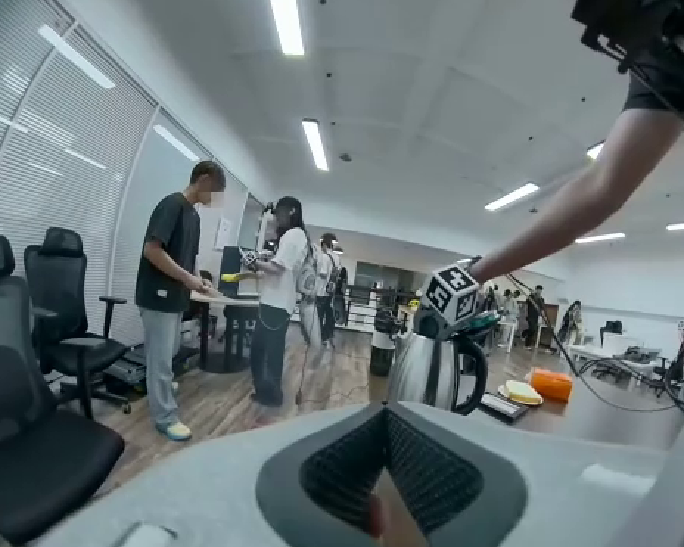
The distance between the lens and the spot at pixel [204, 263] is ten feet.
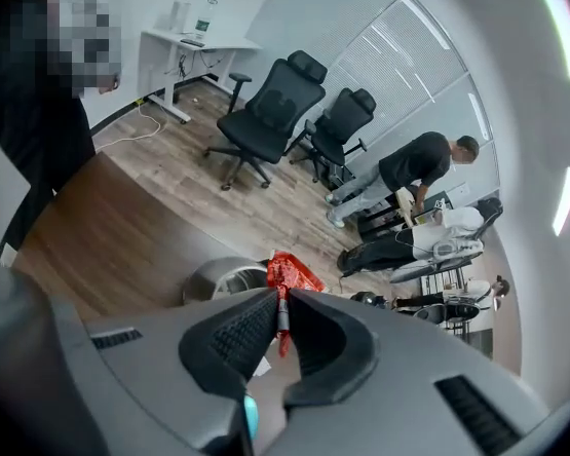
The distance between the lens and the spot at pixel [171, 129] is four feet.
